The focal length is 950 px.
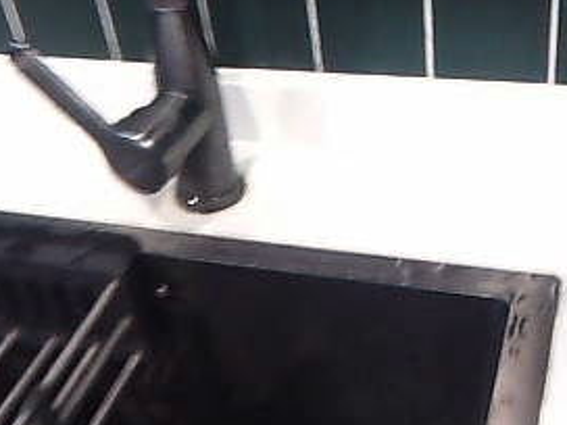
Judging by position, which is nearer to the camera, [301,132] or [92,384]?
[92,384]

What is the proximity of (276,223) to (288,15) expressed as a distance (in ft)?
0.460

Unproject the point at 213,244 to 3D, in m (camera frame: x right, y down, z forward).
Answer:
(-0.044, 0.020, 0.594)

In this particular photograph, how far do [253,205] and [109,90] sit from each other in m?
0.152

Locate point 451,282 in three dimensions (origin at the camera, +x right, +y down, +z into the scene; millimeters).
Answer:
(96, 40, 541)

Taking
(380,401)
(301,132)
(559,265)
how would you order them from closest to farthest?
(559,265) → (380,401) → (301,132)

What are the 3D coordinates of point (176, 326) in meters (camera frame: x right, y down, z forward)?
(-0.071, 0.075, 0.626)

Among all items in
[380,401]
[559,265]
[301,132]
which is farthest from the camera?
[301,132]

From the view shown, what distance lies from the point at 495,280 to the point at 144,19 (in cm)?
30.6

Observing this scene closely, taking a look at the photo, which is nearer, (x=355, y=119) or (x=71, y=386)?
(x=71, y=386)

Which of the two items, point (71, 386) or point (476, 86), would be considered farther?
point (476, 86)

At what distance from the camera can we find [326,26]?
2.060ft

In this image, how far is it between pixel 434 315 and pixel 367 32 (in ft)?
0.640

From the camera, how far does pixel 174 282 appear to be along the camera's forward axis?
602mm

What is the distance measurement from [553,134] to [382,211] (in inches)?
4.75

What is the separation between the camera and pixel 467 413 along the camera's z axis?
1.912 feet

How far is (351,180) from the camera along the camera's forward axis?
64.2 cm

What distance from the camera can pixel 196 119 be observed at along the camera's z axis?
1.926 feet

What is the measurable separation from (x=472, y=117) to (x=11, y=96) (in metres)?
0.353

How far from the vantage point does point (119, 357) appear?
2.007 ft

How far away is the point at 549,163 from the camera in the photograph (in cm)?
62.2

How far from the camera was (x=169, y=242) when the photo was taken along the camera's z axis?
23.56 inches

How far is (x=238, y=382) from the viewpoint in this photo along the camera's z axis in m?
0.638
